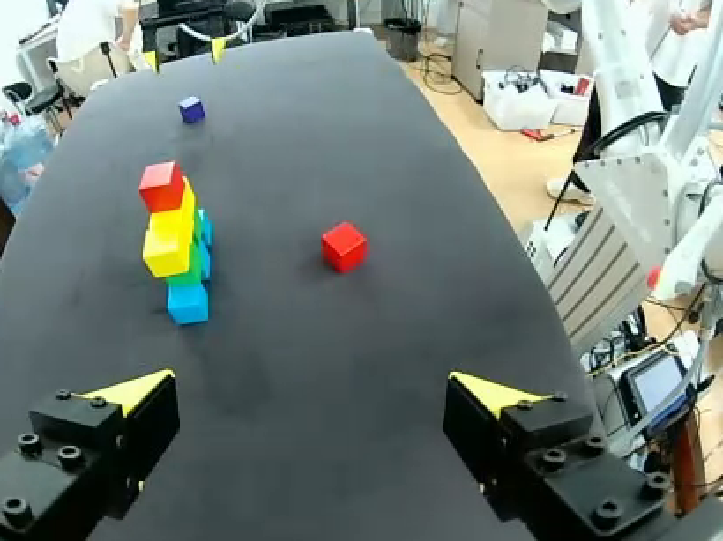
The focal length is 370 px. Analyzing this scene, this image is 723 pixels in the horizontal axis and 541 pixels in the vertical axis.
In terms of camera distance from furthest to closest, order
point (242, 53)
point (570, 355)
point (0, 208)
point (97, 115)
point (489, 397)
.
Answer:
point (0, 208) > point (242, 53) > point (97, 115) > point (570, 355) > point (489, 397)

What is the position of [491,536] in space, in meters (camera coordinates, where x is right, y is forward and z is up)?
(0.109, 0.223, -0.208)

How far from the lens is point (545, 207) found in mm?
1483

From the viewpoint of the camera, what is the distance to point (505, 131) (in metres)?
1.81

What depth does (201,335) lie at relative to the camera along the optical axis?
1.042ft

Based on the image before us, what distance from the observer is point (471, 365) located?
31.0cm

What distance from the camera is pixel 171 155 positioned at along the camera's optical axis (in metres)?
0.47

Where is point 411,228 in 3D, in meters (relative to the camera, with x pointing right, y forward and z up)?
(0.055, 0.397, 0.045)

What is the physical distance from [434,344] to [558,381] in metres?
0.13

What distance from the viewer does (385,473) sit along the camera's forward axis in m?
0.26

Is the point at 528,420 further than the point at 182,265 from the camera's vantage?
No

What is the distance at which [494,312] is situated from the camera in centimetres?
34.0

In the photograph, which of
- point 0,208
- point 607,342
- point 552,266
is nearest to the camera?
point 552,266

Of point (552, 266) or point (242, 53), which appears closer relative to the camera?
point (242, 53)

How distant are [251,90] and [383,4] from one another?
8.357ft

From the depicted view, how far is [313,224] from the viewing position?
0.40 meters

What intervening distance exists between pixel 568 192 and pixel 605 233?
1117 mm

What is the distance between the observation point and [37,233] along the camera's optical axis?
1.251 feet

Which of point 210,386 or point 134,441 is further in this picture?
point 210,386

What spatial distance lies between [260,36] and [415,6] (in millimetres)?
1163

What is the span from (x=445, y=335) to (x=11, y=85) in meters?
2.55

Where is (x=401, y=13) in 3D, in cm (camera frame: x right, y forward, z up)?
(37.8, 237.5, 197.2)

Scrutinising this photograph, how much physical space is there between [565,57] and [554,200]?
1133 millimetres
